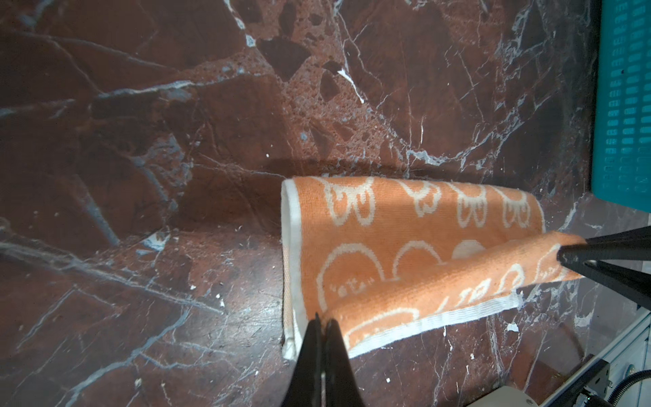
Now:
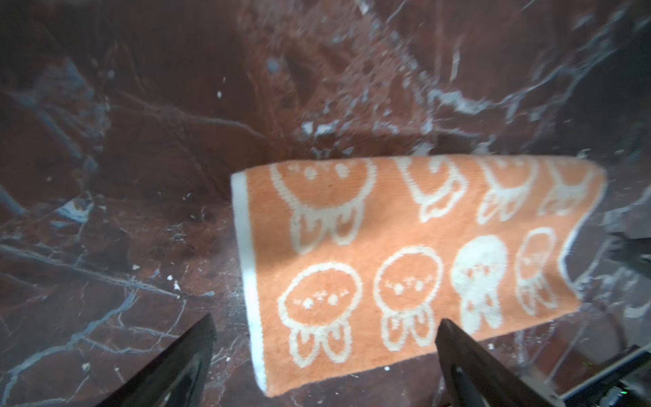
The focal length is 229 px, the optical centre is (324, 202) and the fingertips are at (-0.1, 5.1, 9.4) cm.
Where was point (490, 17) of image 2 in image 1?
[441, 104]
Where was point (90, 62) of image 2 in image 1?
[185, 136]
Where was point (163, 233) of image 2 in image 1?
[217, 258]
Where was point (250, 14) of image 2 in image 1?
[291, 105]
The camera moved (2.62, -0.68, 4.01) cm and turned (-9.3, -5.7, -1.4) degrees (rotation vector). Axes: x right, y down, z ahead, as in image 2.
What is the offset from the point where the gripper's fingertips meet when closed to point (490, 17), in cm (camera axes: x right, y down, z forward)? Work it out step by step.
Match in image 1: (441, 104)
Lens distortion: small
Without the rotation = (441, 104) rotated by (9.3, 5.7, 1.4) degrees = (487, 52)
Disparity in y = 52 - 17 = 35 px
Pixels from centre = 52 - 202 = -150 px
Depth = (focal length * move down - pixels from centre * move ahead) / disparity = (229 * (-0.68) - (-150) * 4.01) / 35 = (-155.72 - (-601.5)) / 35 = 445.78 / 35 = 12.7 cm
Right of the camera ≈ 9.3 cm
Down from the camera ≈ -9.7 cm
Offset = (right, down, depth) - fingertips = (9.3, -9.7, 12.7) - (-0.1, 5.1, 9.4) = (9.4, -14.8, 3.3) cm
Between the fingers? no
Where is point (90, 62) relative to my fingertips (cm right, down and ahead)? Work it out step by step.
Match in image 1: (185, 136)
Lens distortion: small
Without the rotation = (185, 136) rotated by (9.3, 5.7, 1.4) degrees = (209, 95)
Disparity in x = 209 - 90 = 119 px
Pixels from centre = 209 - 324 = -115 px
Depth = (focal length * move right - pixels from centre * move ahead) / disparity = (229 * 2.62 - (-115) * 4.01) / 119 = (599.98 - (-461.15)) / 119 = 1061.13 / 119 = 8.9 cm
Right of the camera ≈ -9.1 cm
Down from the camera ≈ -5.1 cm
Offset = (right, down, depth) - fingertips = (-9.1, -5.1, 8.9) - (-0.1, 5.1, 9.4) = (-9.0, -10.2, -0.5) cm
Between the fingers? no
